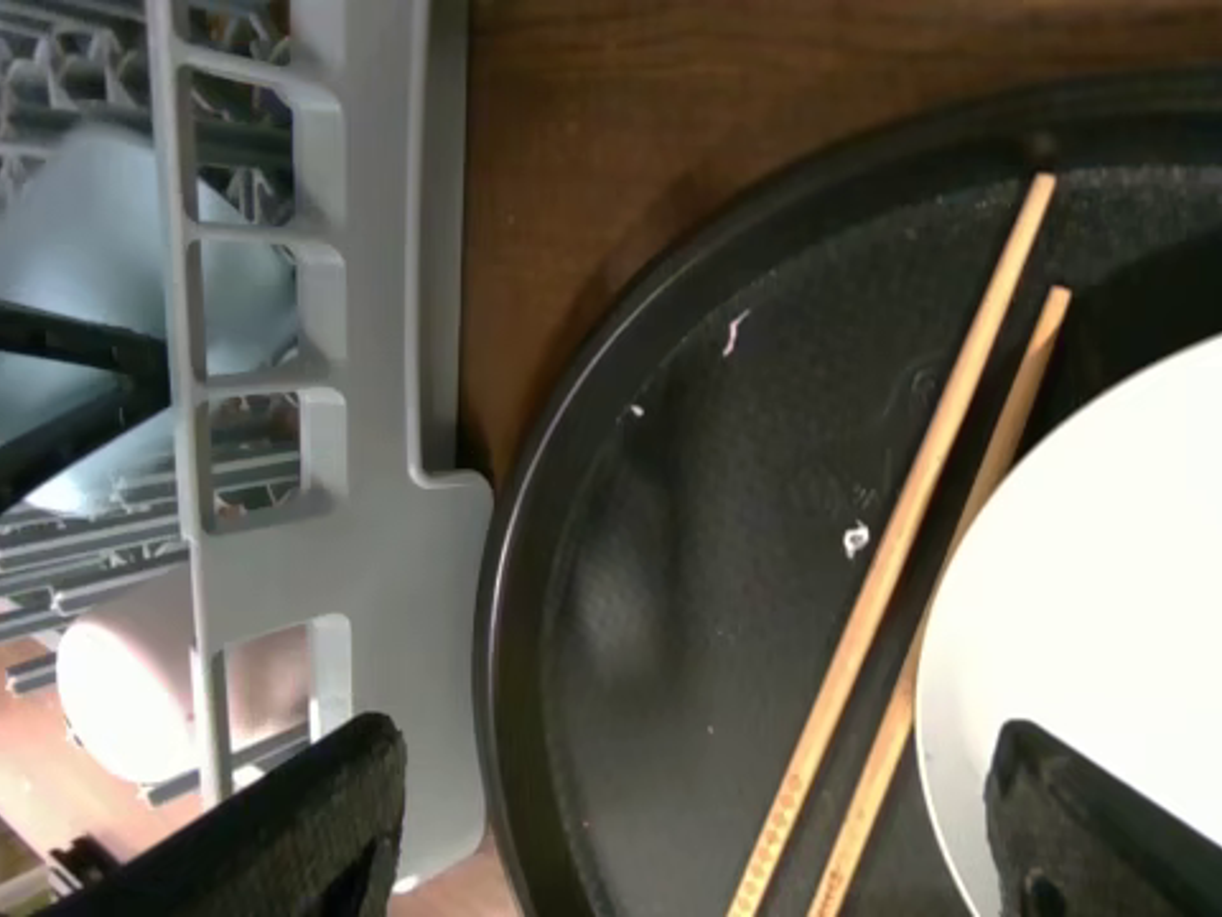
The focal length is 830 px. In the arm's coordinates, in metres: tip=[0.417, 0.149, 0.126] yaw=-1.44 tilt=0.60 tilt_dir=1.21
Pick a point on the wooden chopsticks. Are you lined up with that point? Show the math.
Wooden chopsticks: at (894, 556)
Going straight down, the gripper lands at: (947, 543)
Gap right in the picture ≈ -0.017 m
Gap up in the picture ≈ -0.010 m
Picture right, in the arm's axes = (cos(yaw), sin(yaw)) = (cos(-1.44), sin(-1.44)) = (0.130, -0.991)
Picture up, in the arm's axes = (-sin(yaw), cos(yaw)) = (0.991, 0.130)
Move = gap right × picture right + gap up × picture up = -0.017 × (0.130, -0.991) + (-0.010) × (0.991, 0.130) = (-0.012, 0.016) m
Target = tip + move = (0.417, 0.149) + (-0.012, 0.016) = (0.405, 0.165) m
Length of the move = √((-0.012)² + 0.016²) = 0.02000 m
Lined up (within 0.02 m)? 0.02000 ≥ 0.02, so no
